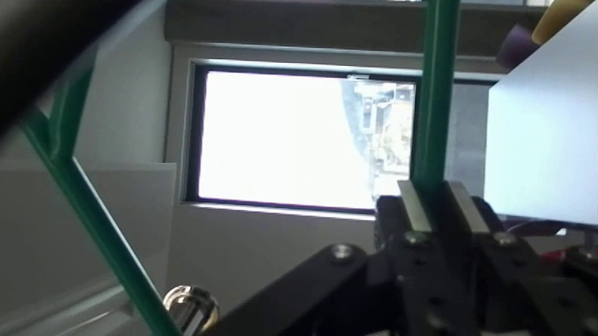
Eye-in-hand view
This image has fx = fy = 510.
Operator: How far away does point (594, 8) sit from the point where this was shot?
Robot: About 1.67 metres from the camera.
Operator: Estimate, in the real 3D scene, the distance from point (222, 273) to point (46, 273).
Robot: 1.99 metres or so.
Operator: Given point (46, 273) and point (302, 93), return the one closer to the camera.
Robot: Point (46, 273) is in front.
